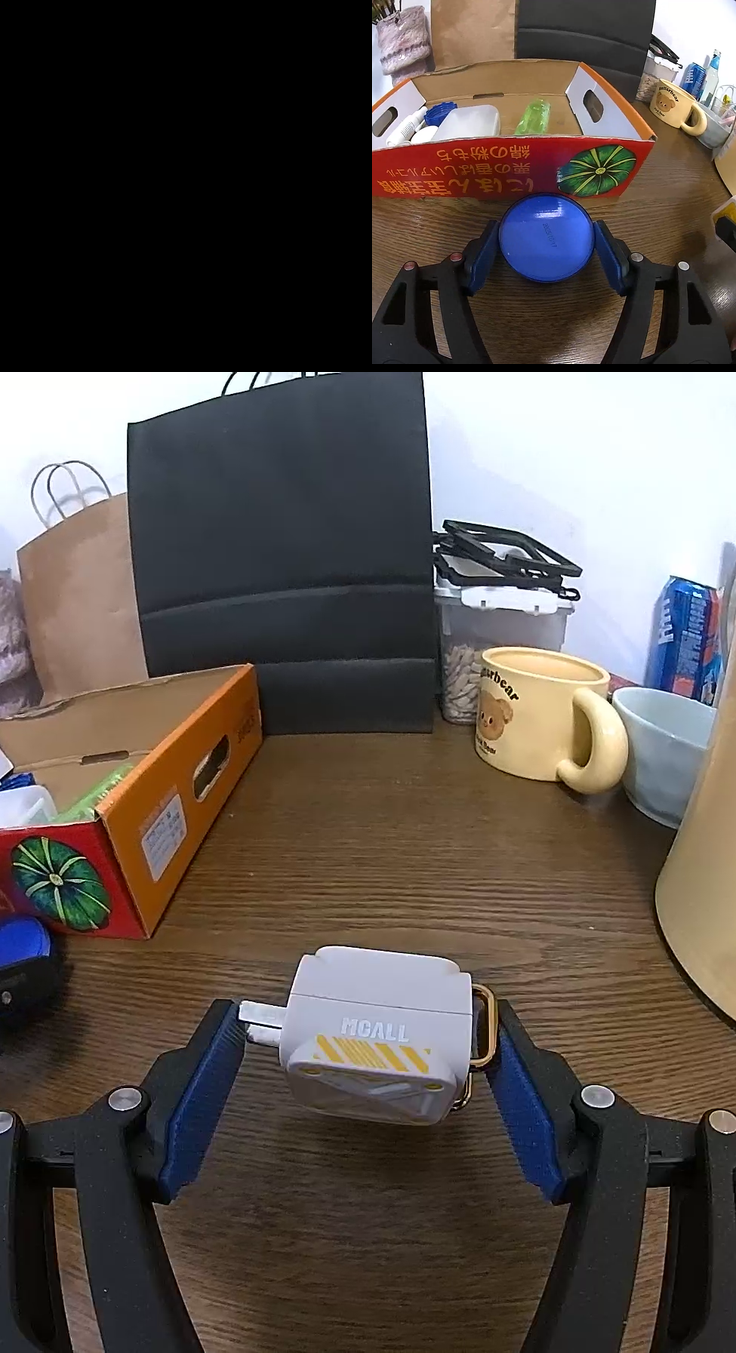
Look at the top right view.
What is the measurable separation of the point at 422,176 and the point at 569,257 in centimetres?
12.0

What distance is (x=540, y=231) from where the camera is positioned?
11.1 cm

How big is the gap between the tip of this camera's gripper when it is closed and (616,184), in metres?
0.064

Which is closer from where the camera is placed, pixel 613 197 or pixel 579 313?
pixel 579 313

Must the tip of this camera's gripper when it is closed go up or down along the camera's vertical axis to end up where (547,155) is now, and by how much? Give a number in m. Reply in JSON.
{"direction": "up", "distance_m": 0.047}

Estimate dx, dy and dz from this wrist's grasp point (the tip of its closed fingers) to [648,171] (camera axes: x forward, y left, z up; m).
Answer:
(0.056, -0.122, 0.044)

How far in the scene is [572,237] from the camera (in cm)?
11.1

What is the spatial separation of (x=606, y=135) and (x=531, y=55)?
21.6cm

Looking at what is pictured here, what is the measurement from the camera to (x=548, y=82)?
26.4 cm

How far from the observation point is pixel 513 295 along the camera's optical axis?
96 millimetres

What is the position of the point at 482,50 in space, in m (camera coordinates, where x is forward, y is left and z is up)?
(0.246, 0.139, 0.259)

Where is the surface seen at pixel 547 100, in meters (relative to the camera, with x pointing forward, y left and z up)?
(0.267, 0.010, 0.136)

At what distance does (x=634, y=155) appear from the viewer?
110 millimetres

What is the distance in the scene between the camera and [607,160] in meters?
0.111

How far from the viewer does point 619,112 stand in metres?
0.144

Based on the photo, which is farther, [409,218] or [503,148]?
[409,218]

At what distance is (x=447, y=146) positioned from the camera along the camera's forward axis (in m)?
0.084

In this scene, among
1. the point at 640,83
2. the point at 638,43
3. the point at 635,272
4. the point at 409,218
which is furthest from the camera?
the point at 640,83

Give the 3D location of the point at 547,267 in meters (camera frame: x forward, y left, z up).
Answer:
(0.098, 0.003, -0.053)

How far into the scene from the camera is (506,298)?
0.094 meters

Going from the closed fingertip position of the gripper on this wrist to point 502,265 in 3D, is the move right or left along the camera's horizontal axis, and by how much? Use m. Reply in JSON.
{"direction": "left", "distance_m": 0.030}

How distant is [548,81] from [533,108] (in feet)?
0.353

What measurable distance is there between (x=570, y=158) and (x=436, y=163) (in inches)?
3.45

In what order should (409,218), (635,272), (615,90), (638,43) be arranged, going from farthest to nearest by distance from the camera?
(638,43) → (615,90) → (409,218) → (635,272)

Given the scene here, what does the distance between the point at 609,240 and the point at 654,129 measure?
0.258m

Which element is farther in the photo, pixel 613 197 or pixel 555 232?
pixel 613 197

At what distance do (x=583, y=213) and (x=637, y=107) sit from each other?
0.300m
